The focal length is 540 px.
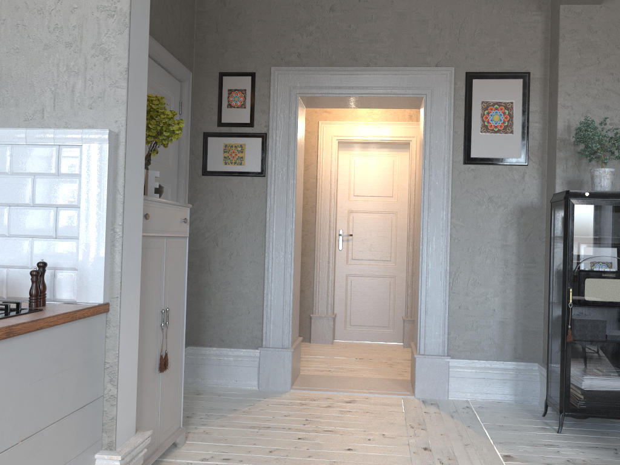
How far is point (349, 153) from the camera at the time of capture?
19.5ft

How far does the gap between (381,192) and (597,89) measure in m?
2.66

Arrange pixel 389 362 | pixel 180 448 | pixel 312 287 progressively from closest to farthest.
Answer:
pixel 180 448 < pixel 389 362 < pixel 312 287

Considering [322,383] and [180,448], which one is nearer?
[180,448]

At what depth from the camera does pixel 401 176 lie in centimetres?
591

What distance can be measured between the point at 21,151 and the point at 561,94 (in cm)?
325

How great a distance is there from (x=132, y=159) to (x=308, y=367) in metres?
3.00

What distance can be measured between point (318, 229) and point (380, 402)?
2.46 meters

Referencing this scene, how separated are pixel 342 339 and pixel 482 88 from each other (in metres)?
3.18

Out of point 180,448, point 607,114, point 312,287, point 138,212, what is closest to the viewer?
point 138,212

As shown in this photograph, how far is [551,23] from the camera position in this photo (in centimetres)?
385

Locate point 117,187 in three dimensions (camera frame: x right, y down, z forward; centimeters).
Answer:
(-83, -17, 207)

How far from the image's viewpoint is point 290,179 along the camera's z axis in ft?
13.1

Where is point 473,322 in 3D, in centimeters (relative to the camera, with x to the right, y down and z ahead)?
(101, 65, 388)

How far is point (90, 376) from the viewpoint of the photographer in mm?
1963

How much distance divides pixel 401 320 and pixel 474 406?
2.21 m

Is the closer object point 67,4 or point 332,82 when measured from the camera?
point 67,4

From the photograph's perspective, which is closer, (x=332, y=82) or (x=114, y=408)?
(x=114, y=408)

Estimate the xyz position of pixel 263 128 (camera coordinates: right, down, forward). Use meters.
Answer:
(-0.53, -0.78, 4.04)

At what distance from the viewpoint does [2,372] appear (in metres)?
1.50

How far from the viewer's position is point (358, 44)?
13.1 feet

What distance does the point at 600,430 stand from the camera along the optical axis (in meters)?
3.30

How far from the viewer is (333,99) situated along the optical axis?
4.10 m
